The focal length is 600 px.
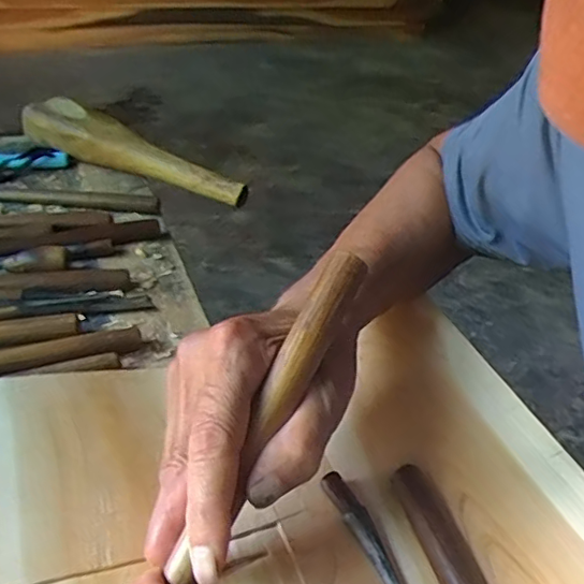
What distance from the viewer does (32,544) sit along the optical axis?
0.913ft

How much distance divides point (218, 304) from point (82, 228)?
0.711 m

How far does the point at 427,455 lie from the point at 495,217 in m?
0.168

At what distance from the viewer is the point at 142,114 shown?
2.099 meters

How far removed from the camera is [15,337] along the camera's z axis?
44.7cm

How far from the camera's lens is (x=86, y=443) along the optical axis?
0.336 meters

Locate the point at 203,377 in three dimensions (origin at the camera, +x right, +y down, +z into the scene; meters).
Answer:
(-0.039, 0.037, 0.265)

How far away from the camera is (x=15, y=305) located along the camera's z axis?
0.479 metres

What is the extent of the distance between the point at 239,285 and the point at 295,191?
1.669ft

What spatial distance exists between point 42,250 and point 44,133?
0.259 m

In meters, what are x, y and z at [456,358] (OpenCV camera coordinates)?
(0.113, 0.045, 0.414)

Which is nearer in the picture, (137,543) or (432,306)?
(137,543)

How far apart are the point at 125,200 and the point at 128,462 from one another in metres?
0.359

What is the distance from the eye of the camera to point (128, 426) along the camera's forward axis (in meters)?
0.354

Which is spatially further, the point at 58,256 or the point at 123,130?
the point at 123,130

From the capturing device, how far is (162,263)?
56.5 centimetres

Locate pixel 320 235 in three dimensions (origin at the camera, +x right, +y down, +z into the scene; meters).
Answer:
(0.076, -0.151, 1.614)

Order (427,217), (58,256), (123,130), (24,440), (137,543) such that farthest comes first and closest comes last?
(123,130)
(58,256)
(427,217)
(24,440)
(137,543)

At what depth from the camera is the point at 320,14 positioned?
2.565 metres

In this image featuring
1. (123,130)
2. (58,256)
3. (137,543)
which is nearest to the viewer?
(137,543)

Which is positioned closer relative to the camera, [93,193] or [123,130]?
[93,193]

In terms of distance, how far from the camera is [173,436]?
275 mm

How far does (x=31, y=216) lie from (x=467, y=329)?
96.2cm
